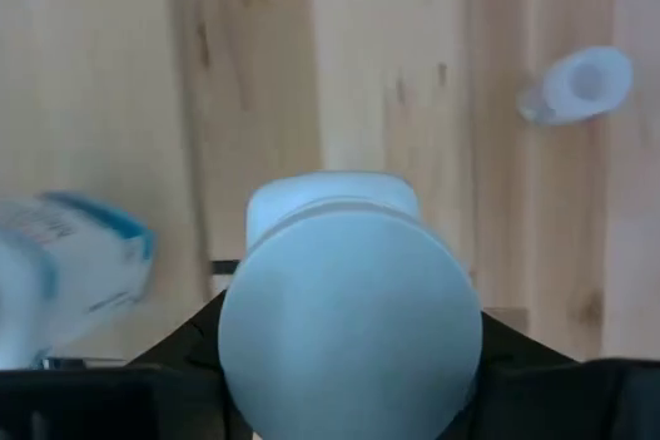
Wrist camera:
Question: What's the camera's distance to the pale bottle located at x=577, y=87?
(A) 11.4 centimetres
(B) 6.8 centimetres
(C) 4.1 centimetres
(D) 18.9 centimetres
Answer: (D) 18.9 centimetres

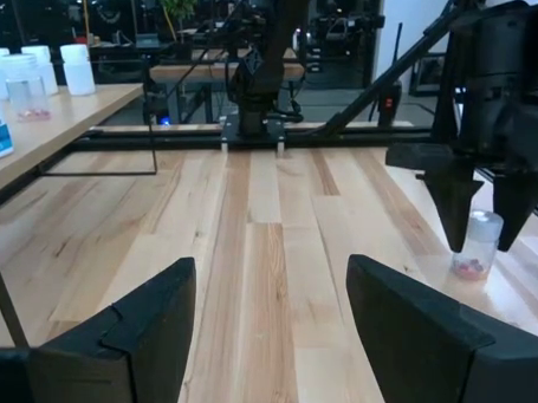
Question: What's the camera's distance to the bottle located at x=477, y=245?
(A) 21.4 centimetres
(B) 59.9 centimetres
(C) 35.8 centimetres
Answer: (C) 35.8 centimetres

